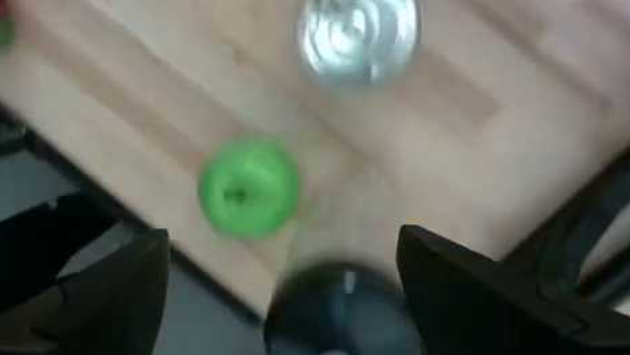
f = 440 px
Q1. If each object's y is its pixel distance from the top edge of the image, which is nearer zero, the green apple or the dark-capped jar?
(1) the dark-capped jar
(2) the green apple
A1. (2)

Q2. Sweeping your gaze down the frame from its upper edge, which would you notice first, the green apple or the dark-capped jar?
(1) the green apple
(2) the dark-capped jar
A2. (1)

